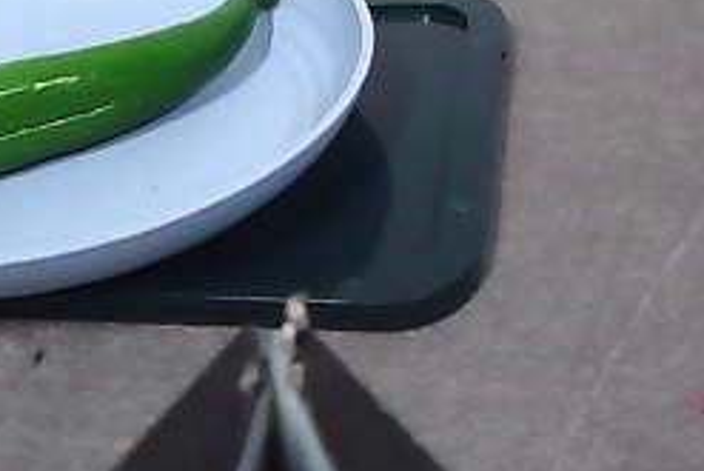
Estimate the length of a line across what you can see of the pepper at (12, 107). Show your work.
Real size ~ 3.1 cm
Opposite edges: (0, 62), (28, 167)
Apparent size = sqrt((28 - 0)**2 + (167 - 62)**2) = 109 px
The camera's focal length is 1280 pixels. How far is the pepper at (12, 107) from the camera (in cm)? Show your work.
Depth = focal length * real size / apparent size = 1280 * 3.1 / 109 = 36.4 cm
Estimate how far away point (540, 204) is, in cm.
34.5
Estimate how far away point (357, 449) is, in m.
0.10
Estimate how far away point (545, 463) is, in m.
0.27
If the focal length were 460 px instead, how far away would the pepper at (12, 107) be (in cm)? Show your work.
Depth = focal length * real size / apparent size = 460 * 3.1 / 109 = 13.1 cm
